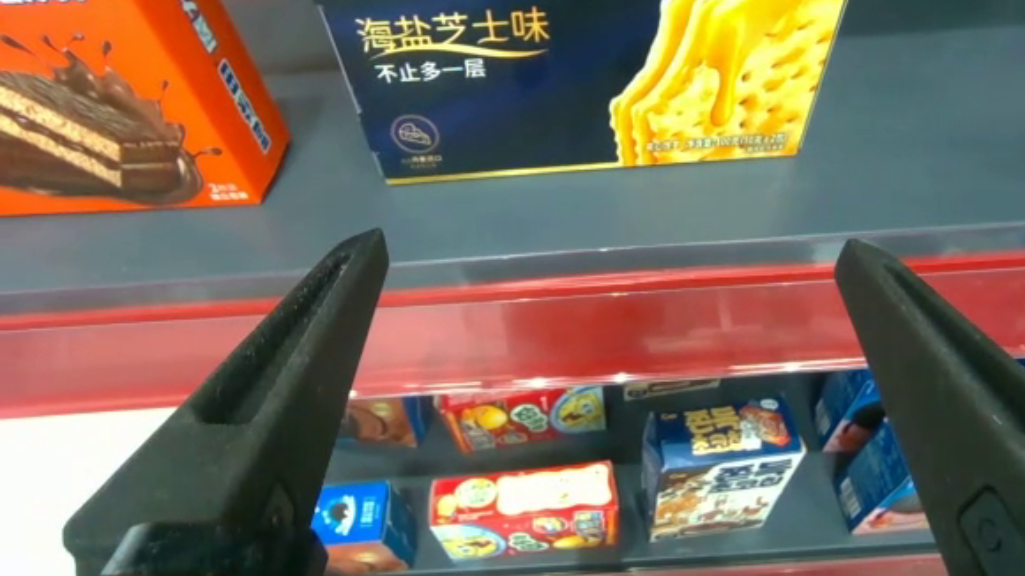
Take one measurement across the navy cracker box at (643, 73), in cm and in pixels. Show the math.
Physical span ~ 20.1 cm
Opposite edges: (345, 73), (822, 73)
Span in pixels = 822 - 345 = 477 px
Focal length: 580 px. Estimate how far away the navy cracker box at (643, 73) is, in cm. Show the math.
Depth = focal length * physical span / span in pixels = 580 * 20.1 / 477 = 24.4 cm
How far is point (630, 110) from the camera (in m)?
0.256
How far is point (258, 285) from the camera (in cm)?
24.4
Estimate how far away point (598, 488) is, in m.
0.514
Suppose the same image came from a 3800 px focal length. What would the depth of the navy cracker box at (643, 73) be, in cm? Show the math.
Depth = focal length * physical span / span in pixels = 3800 * 20.1 / 477 = 160.1 cm
